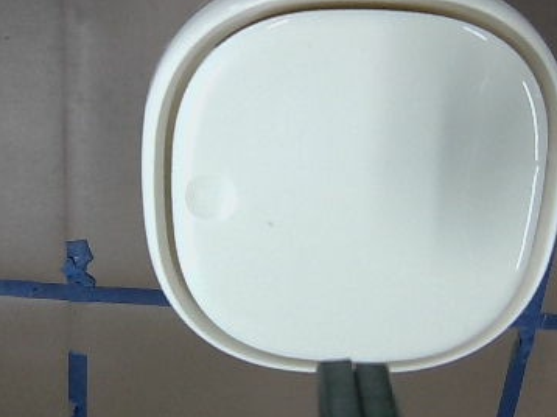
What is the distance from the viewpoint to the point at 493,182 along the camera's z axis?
21.8 cm

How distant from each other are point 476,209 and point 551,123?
0.034 m

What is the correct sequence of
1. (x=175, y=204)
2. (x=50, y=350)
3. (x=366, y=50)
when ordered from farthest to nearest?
(x=50, y=350), (x=175, y=204), (x=366, y=50)

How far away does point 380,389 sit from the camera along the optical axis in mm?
145

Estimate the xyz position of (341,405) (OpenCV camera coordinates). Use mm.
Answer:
(12, 37, 139)

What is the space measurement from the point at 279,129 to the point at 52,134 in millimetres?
181

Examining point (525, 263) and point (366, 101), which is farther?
point (525, 263)

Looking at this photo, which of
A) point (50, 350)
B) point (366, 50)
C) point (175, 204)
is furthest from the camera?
point (50, 350)

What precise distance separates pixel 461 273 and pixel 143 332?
21.9cm

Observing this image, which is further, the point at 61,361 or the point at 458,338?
the point at 61,361

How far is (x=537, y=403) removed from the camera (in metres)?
0.423

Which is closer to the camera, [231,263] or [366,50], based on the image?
[366,50]

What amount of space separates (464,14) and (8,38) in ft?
0.742

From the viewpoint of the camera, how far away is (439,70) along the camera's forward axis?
0.204 m

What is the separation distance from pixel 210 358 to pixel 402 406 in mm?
113

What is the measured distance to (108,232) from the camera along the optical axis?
0.377 meters

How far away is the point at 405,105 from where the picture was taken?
0.683 ft

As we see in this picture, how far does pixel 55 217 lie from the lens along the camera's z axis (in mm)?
373

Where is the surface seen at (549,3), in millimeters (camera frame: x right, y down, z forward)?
(127, -96, 329)

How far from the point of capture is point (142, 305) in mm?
394

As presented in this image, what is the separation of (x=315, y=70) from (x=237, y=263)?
67 millimetres

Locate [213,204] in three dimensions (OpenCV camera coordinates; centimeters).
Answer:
(-2.0, -0.1, 22.3)

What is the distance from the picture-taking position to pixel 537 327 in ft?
1.320
